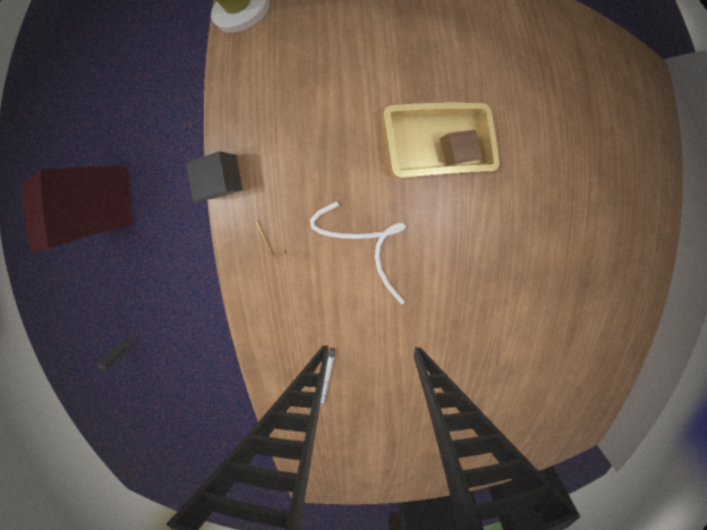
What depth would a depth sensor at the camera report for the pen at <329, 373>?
41.1 cm
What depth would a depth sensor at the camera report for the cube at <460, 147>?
28.7 cm
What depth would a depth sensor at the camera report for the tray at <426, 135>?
31.8 cm
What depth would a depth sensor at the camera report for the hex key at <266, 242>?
35.9 cm
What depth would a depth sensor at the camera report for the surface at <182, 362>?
153.8 cm
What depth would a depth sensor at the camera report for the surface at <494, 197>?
34.1 cm
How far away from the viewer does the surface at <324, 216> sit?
35.3 cm
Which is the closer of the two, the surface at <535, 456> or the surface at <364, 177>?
the surface at <364, 177>
